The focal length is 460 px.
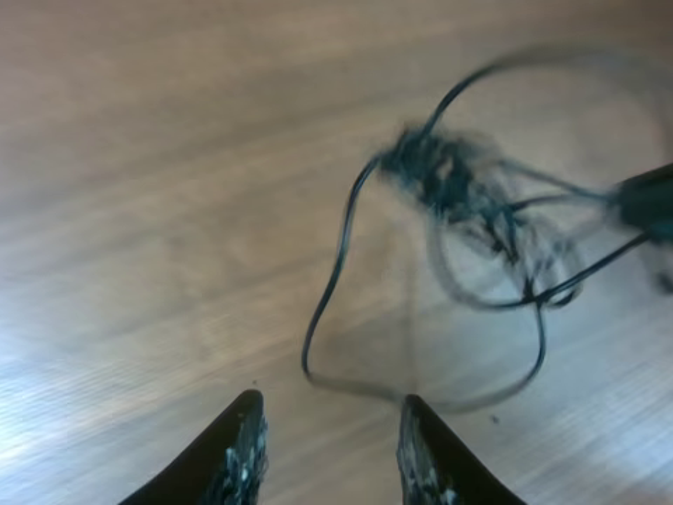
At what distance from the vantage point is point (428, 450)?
68mm

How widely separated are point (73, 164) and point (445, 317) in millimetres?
279

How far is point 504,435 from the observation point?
1.099 ft

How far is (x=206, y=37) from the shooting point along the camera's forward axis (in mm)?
339

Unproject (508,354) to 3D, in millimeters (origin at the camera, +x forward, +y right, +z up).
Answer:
(350, 133, -78)

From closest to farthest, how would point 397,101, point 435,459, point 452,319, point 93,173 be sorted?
point 435,459 → point 93,173 → point 452,319 → point 397,101

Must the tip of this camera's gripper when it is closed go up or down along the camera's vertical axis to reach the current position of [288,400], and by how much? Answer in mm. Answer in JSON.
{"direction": "down", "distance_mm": 64}

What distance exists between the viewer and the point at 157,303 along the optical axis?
292 millimetres

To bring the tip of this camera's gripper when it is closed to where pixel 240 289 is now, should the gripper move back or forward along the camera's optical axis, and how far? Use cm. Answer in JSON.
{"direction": "forward", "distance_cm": 21.2}

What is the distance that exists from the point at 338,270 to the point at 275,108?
13.0cm

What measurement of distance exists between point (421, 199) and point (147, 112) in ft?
0.690

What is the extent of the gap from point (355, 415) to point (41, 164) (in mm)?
265

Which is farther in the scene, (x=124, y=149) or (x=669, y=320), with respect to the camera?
(x=669, y=320)

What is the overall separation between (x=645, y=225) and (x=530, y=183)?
0.221 m

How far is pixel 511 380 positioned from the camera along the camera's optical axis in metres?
0.346

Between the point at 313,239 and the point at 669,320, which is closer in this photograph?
the point at 313,239

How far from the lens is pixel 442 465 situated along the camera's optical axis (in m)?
0.064

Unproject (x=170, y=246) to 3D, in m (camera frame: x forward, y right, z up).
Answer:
(0.302, -0.110, 0.004)

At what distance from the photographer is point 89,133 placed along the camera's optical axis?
30.3cm

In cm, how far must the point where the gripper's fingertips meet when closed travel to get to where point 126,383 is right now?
22.8

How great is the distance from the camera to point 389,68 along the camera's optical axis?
0.376 m

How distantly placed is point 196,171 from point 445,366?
227mm

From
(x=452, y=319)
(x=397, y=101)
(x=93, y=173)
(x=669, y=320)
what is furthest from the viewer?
(x=669, y=320)

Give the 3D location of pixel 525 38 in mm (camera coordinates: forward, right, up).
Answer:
(422, 176, 200)

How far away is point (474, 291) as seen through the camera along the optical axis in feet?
1.159

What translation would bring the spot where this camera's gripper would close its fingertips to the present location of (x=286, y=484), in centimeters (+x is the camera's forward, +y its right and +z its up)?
(19.5, -3.1, -11.5)

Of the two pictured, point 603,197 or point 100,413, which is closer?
point 100,413
